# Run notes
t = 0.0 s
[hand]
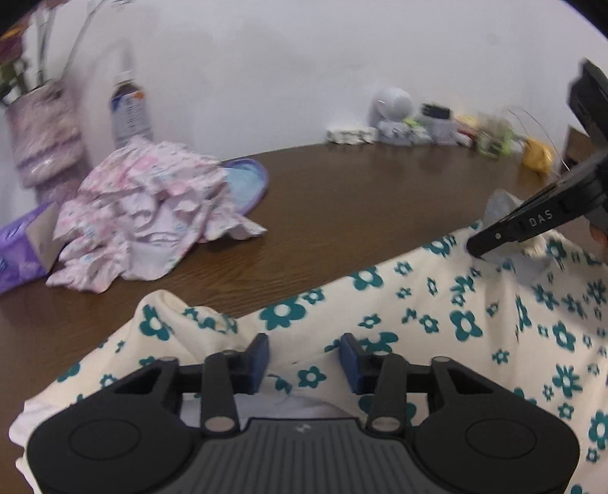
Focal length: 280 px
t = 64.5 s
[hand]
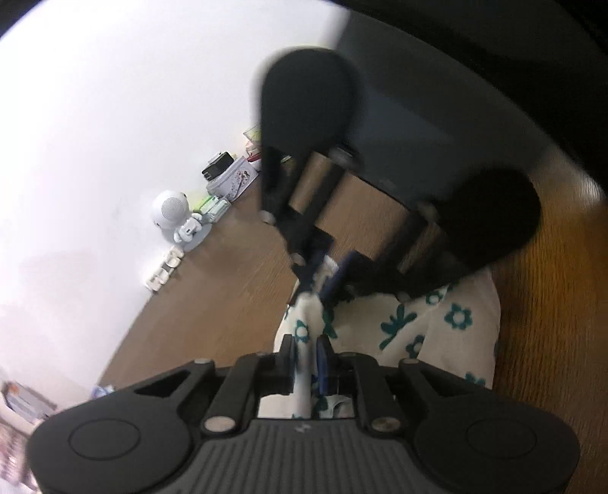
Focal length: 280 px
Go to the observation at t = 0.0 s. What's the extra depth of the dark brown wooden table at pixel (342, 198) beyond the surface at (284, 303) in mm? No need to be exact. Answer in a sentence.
The dark brown wooden table at pixel (342, 198) is 146 millimeters farther back.
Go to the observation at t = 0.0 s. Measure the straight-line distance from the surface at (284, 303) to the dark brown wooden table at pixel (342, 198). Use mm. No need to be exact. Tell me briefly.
Around 196 millimeters, point to point.
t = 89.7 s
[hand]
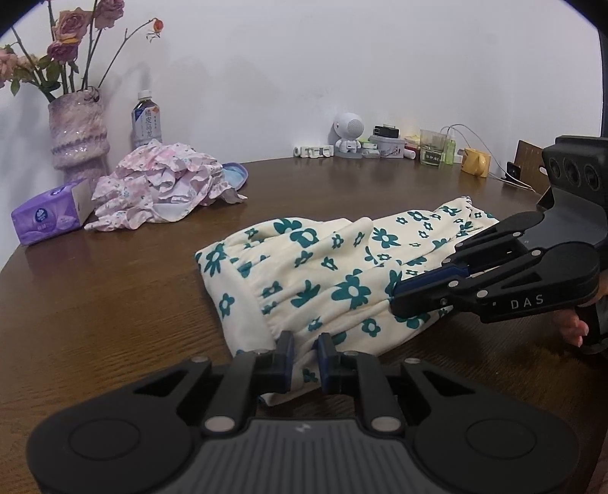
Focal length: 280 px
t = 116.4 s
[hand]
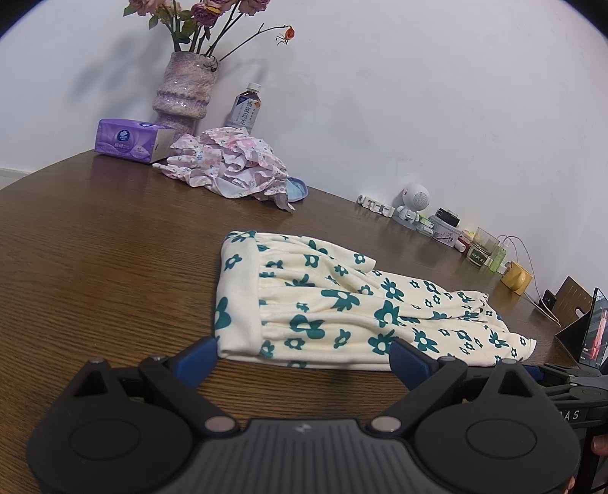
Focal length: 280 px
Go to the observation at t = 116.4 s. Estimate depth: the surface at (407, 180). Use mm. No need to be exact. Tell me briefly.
About 789 millimeters from the camera.
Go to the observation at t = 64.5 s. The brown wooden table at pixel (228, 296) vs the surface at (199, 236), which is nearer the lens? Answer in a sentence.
The brown wooden table at pixel (228, 296) is nearer the lens.
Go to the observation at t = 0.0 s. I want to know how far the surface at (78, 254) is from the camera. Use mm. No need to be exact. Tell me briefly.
Depth: 235 millimeters.
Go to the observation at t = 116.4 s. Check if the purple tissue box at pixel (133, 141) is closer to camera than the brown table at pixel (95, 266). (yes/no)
no
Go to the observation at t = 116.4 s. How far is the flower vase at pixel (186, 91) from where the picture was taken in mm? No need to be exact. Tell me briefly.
Estimated at 471 millimeters.
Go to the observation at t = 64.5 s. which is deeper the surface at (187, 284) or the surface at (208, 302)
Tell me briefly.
Looks like the surface at (187, 284).
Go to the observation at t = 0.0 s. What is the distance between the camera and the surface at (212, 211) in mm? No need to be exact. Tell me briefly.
259 millimeters or so.
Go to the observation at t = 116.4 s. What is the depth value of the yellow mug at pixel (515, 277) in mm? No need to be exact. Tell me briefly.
Roughly 687 millimeters from the viewpoint.
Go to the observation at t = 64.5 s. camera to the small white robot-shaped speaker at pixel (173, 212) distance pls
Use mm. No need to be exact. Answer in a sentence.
That's 522 millimeters.
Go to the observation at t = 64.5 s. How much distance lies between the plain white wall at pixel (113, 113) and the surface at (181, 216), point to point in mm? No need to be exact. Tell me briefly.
~313 millimeters
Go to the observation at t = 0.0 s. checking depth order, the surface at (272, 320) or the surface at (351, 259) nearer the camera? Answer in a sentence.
The surface at (272, 320) is closer to the camera.
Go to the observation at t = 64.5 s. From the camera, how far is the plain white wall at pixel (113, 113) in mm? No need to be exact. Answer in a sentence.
The camera is 455 millimeters from the plain white wall at pixel (113, 113).
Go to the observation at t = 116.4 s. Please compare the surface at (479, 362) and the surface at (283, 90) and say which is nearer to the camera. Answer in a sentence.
Pretty sure it's the surface at (479, 362).
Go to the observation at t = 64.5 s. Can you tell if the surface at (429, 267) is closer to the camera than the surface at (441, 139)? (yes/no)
no
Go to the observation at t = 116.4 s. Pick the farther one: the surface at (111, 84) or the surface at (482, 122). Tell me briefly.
The surface at (482, 122), by depth.
